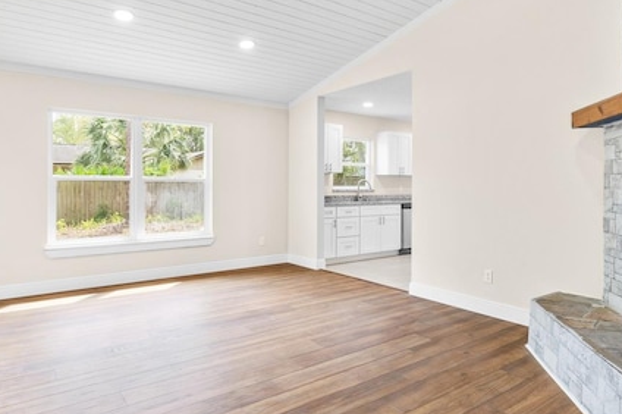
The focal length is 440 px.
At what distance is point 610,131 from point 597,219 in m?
0.63

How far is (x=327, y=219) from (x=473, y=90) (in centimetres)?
303

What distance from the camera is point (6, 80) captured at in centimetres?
459

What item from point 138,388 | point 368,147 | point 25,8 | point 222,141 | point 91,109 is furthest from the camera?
point 368,147

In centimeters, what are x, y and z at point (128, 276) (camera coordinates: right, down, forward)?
(-214, 81, 536)

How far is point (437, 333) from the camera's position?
3406mm

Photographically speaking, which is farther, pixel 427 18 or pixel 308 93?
pixel 308 93

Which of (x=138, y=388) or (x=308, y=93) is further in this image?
(x=308, y=93)

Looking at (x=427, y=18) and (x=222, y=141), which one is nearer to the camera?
(x=427, y=18)

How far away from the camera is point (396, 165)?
800 centimetres

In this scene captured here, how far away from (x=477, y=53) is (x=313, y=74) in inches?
87.8

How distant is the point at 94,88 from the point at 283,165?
262 cm

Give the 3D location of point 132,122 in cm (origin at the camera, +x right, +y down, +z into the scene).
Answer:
(-213, -102, 538)

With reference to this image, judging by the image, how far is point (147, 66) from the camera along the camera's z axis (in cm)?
488

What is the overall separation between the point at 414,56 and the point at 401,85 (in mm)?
786

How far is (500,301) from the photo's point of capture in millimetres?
3751

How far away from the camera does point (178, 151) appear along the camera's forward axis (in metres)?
5.75

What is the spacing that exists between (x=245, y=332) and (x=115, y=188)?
111 inches

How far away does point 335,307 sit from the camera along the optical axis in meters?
4.22

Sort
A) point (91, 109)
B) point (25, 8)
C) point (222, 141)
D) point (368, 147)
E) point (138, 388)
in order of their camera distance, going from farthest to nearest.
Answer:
point (368, 147), point (222, 141), point (91, 109), point (25, 8), point (138, 388)

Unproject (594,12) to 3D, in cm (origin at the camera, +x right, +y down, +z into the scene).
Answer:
(206, -141, 303)

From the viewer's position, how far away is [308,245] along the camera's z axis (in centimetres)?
622

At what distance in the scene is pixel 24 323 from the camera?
3.85 m
